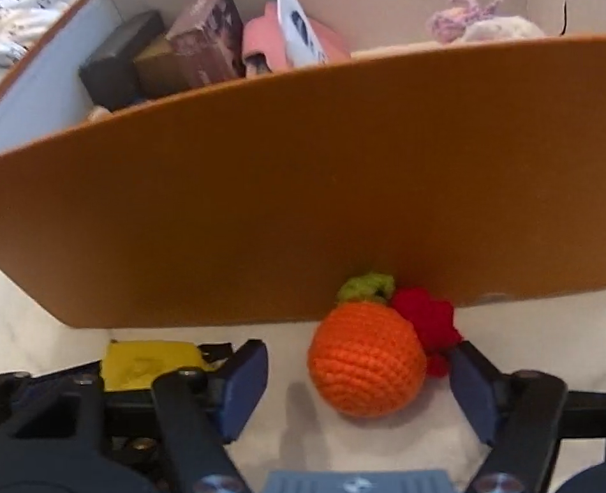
If you stretched a string from the box seen at <303, 202> straight to the crocheted orange ball seen at <367, 358>, how long would it be?
A: 96 mm
B: 317 mm
C: 175 mm
D: 53 mm
=> D: 53 mm
How far away from the viewer does the spot at <224, 316> sit?
A: 208 mm
B: 112 mm
C: 60 mm
=> A: 208 mm
camera to the box seen at <303, 202> distance pls
A: 141 mm
B: 41 mm
C: 76 mm
=> A: 141 mm
Tell me the distance from the viewpoint to the crocheted orange ball seen at <367, 358>.
A: 70 mm
B: 148 mm
C: 313 mm
=> B: 148 mm
Of the spot at <263, 93> and the spot at <356, 401>, which one is farther from the camera?
A: the spot at <356, 401>
B: the spot at <263, 93>
=> A: the spot at <356, 401>
Find the depth of the spot at <538, 345>.
A: 93 mm
B: 309 mm
C: 169 mm
D: 51 mm
=> C: 169 mm
how far away is the spot at <275, 409> from the camera in this shot
A: 121 mm
B: 188 mm
=> B: 188 mm
Estimate the distance between the camera and the spot at <203, 112>.
A: 119 mm
B: 222 mm
=> A: 119 mm
